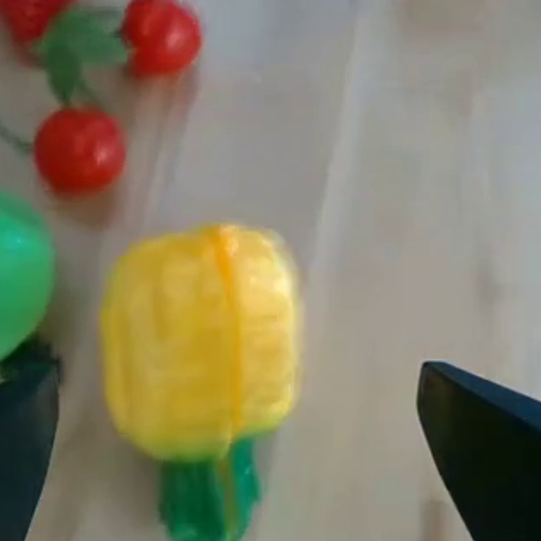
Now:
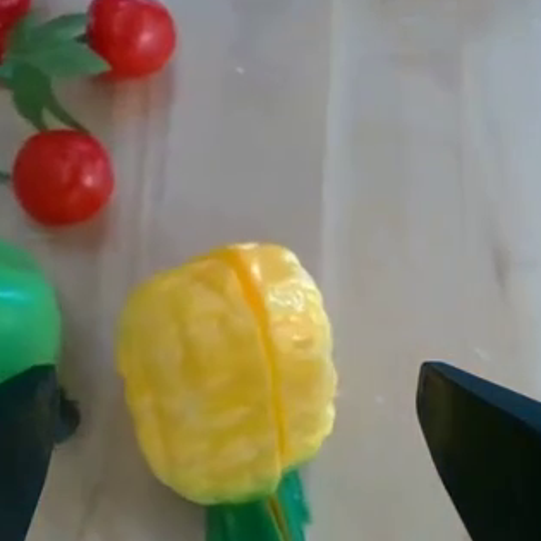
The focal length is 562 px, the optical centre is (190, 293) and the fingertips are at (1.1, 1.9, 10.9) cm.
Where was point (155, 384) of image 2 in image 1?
[125, 338]
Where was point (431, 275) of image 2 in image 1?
[419, 281]
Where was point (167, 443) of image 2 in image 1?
[129, 394]
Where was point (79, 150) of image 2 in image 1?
[97, 128]
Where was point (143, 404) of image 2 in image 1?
[113, 355]
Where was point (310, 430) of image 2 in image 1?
[266, 399]
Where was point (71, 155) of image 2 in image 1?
[88, 131]
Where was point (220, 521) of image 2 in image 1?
[171, 479]
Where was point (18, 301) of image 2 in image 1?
[16, 248]
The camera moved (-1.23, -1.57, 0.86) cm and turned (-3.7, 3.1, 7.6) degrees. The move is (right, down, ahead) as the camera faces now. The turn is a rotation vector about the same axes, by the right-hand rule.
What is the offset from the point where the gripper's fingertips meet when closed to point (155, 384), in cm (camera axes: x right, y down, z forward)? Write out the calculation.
Match in image 1: (125, 338)
Lens distortion: small
Without the rotation = (125, 338) rotated by (3.7, -3.1, -7.6) degrees = (98, 312)
Parallax in y = 312 - 384 = -72 px
Pixels from centre = 312 - 293 = 19 px
Depth = (focal length × move down - pixels from centre × move ahead) / parallax = (562 × (-1.57) - 19 × 0.86) / (-72) = (-882.34 - 16.34) / (-72) = -898.68 / (-72) = 12.5 cm
Right of the camera = (x - centre x) × depth / focal length = (155 - 190) × 12.5 / 562 = -0.8 cm
Down from the camera = (y - centre y) × depth / focal length = (384 - 293) × 12.5 / 562 = 2.0 cm
From the fingertips = (right, down, depth) - fingertips = (-0.8, 2.0, 12.5) - (1.1, 1.9, 10.9) = (-1.9, 0.1, 1.6) cm
Would closing now pinch that exact spot? maybe
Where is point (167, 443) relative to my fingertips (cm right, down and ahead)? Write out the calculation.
Match in image 1: (129, 394)
Lens distortion: small
Without the rotation = (129, 394) rotated by (3.7, -3.1, -7.6) degrees = (110, 367)
Parallax in y = 367 - 443 = -76 px
Pixels from centre = 367 - 293 = 74 px
Depth = (focal length × move down - pixels from centre × move ahead) / parallax = (562 × (-1.57) - 74 × 0.86) / (-76) = (-882.34 - 63.64) / (-76) = -945.98 / (-76) = 12.4 cm
Right of the camera = (x - centre x) × depth / focal length = (167 - 190) × 12.4 / 562 = -0.5 cm
Down from the camera = (y - centre y) × depth / focal length = (443 - 293) × 12.4 / 562 = 3.3 cm
From the fingertips = (right, down, depth) - fingertips = (-0.5, 3.3, 12.4) - (1.1, 1.9, 10.9) = (-1.6, 1.4, 1.5) cm
Would closing now pinch that exact spot? no
